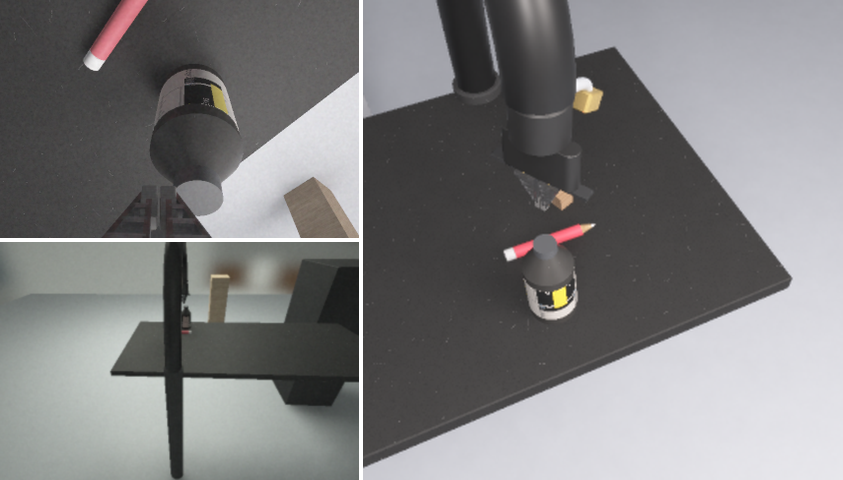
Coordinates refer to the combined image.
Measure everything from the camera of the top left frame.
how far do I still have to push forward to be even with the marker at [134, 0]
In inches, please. Looks like 6.0 in.
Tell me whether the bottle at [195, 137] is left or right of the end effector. My answer: right.
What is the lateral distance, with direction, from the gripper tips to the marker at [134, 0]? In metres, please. I'd say 0.023 m to the left.
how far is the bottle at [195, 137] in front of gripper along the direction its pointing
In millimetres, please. 55 mm forward.
